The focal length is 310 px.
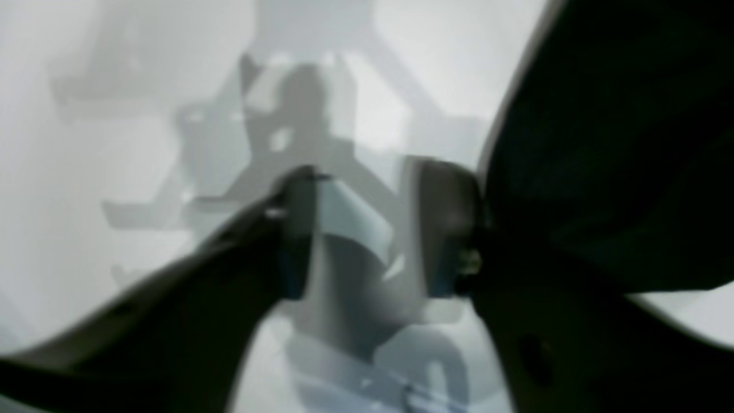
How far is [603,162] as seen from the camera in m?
0.11

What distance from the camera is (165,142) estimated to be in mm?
137

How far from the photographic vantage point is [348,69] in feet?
0.38

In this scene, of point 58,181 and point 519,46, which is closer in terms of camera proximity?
point 519,46

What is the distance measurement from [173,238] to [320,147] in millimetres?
92

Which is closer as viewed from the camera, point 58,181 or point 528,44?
point 528,44

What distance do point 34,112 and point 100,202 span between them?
4.8 centimetres

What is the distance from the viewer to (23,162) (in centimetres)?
15.2

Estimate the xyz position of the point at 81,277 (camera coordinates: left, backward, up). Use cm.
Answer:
(16.6, -17.5, -3.9)

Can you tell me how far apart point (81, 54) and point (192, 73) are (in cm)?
5.1

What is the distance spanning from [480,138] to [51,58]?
183 millimetres

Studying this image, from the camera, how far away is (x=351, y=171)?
0.431 ft

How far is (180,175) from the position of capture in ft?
0.47

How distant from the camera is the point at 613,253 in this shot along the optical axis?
4.85 inches

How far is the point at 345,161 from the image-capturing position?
130 mm

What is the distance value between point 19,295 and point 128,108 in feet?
0.53

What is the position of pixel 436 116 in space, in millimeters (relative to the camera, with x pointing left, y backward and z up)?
(-24, -119, 35)

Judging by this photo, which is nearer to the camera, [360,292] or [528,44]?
[528,44]

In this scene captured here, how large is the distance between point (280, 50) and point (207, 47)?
0.03 m

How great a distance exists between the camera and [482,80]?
112 mm

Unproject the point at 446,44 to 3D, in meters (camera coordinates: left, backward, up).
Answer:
(-0.026, -0.109, 0.058)
